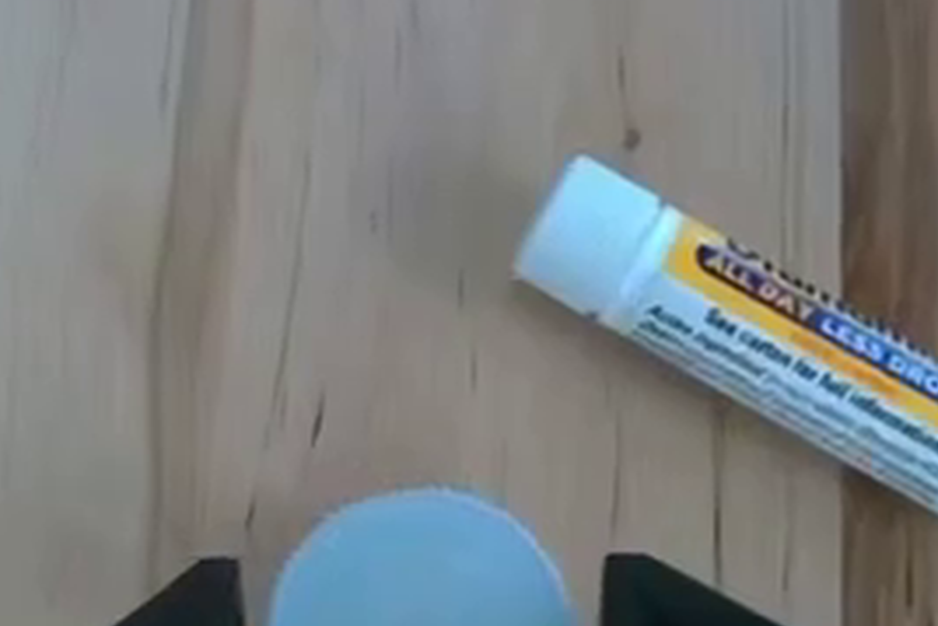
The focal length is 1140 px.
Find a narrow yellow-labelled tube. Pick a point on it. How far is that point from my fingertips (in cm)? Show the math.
Where the fingertips would meet: pixel (443, 599), depth ≈ 10.9 cm
Narrow yellow-labelled tube: pixel (642, 267), depth ≈ 14.4 cm
Ahead = object depth − fingertip depth = 14.4 − 10.9 = 3.5 cm
Right of the fingertips ≈ 2.9 cm
Down from the fingertips ≈ -3.6 cm
Straight-line distance = √(ahead² + right² + down²) = √(3.5² + 2.9² + (-3.6)²) = 5.8 cm
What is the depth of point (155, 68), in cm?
16.6
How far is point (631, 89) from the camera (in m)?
0.16
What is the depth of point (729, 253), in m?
0.14
